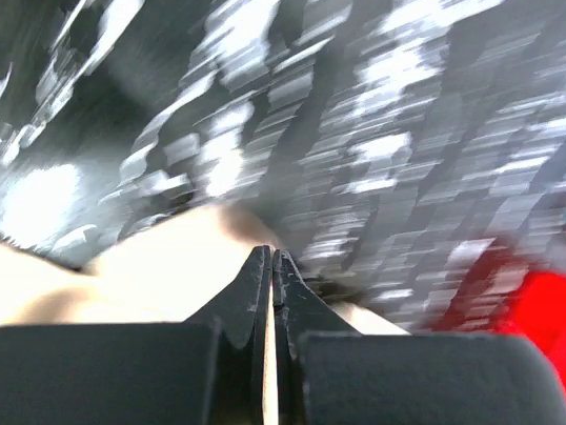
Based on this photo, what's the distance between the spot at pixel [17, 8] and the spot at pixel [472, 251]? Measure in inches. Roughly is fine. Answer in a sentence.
The spot at pixel [17, 8] and the spot at pixel [472, 251] sit about 16 in from each other.
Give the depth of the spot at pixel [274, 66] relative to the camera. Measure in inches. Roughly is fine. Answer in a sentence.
From the lens, the spot at pixel [274, 66] is about 9 in away.
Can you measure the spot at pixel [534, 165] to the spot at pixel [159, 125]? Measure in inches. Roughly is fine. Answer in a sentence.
The distance of the spot at pixel [534, 165] from the spot at pixel [159, 125] is about 15 in.
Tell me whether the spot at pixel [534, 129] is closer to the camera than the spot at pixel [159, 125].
No.
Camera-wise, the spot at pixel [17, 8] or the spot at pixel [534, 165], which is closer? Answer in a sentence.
Measured from the camera, the closer of the spot at pixel [17, 8] and the spot at pixel [534, 165] is the spot at pixel [17, 8].
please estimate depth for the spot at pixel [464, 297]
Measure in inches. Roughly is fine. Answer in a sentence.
The depth of the spot at pixel [464, 297] is 18 in.
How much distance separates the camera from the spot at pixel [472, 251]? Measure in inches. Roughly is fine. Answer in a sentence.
The depth of the spot at pixel [472, 251] is 17 in.
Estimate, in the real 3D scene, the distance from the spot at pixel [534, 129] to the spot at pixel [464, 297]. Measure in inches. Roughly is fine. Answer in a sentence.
Going straight from the spot at pixel [534, 129] to the spot at pixel [464, 297] covers 7 in.
